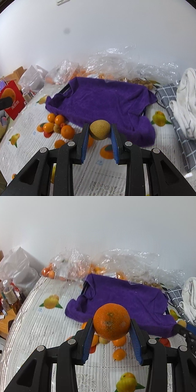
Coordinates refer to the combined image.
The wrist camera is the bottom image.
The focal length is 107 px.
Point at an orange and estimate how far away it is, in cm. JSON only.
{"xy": [111, 321], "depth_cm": 10.1}
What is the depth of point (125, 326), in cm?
10.4
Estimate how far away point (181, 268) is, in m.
0.532
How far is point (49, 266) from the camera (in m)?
0.412
